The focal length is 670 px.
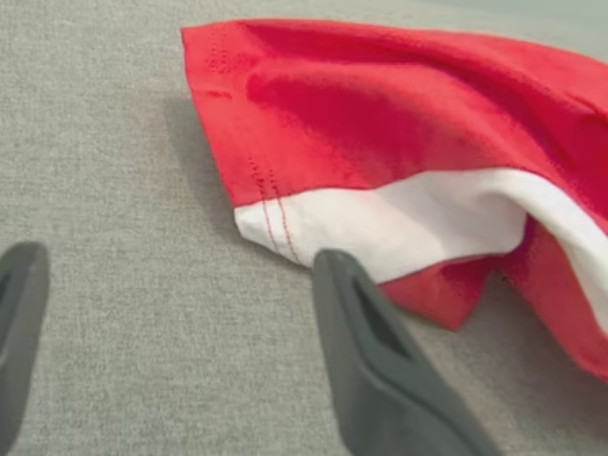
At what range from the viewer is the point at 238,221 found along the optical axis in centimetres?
23.2

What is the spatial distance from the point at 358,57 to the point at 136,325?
132 millimetres

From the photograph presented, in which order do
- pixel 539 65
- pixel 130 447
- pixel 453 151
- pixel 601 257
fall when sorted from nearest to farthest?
pixel 130 447 < pixel 601 257 < pixel 453 151 < pixel 539 65

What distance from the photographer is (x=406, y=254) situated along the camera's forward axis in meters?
0.231

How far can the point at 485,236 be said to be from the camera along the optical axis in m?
0.229

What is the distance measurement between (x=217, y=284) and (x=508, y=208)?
0.093 m

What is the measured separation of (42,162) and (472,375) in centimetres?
16.8

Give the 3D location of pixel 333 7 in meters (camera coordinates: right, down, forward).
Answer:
(0.017, -0.137, 0.427)

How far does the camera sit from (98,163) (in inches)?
9.60

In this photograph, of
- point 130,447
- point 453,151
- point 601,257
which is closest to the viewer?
point 130,447

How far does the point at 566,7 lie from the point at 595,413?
2.654ft

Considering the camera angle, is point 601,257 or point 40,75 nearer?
point 601,257

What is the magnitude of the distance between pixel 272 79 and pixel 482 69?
73 mm

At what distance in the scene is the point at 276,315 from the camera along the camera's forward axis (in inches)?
8.80

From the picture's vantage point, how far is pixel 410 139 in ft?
0.783

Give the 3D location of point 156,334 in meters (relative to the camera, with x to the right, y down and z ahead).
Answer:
(-0.045, 0.033, 0.202)

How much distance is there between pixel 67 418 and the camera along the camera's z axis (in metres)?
0.174

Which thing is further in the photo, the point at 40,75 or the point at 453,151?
the point at 40,75

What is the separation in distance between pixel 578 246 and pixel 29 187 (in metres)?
0.175

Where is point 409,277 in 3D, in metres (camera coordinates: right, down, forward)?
(0.034, 0.016, 0.232)

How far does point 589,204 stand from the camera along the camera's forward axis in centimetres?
25.4

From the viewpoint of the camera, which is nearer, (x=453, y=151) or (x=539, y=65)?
(x=453, y=151)

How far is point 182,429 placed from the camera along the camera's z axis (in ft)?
0.609
